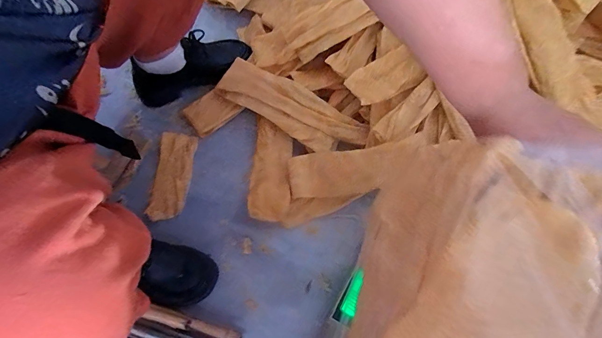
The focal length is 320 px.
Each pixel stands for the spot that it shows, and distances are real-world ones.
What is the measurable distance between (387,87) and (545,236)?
410 mm

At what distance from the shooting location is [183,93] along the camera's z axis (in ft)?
2.179

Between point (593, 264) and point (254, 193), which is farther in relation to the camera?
point (254, 193)

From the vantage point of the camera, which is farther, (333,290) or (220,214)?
(220,214)

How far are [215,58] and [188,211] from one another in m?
0.312

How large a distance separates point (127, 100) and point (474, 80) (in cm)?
68.4

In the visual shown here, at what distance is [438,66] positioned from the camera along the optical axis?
0.252 m

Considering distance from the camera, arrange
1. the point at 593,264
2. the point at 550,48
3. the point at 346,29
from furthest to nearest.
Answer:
the point at 346,29
the point at 550,48
the point at 593,264

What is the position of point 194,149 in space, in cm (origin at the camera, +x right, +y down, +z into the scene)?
(-21.1, -3.9, 62.9)

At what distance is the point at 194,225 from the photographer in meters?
0.585

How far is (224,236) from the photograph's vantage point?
1.887 ft

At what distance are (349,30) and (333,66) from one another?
7.3 cm

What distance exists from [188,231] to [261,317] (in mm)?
200

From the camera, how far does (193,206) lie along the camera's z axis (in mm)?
604

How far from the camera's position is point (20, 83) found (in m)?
0.204

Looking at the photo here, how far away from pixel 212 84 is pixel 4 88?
50.4 cm

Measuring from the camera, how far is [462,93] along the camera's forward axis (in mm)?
255

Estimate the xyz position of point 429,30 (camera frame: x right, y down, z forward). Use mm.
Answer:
(95, -103, 235)

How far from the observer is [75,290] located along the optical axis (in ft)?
0.558

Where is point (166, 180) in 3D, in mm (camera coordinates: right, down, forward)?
(-257, 23, 604)

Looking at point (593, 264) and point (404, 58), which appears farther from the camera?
point (404, 58)

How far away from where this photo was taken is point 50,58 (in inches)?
8.88

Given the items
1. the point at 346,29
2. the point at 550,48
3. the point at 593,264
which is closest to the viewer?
the point at 593,264
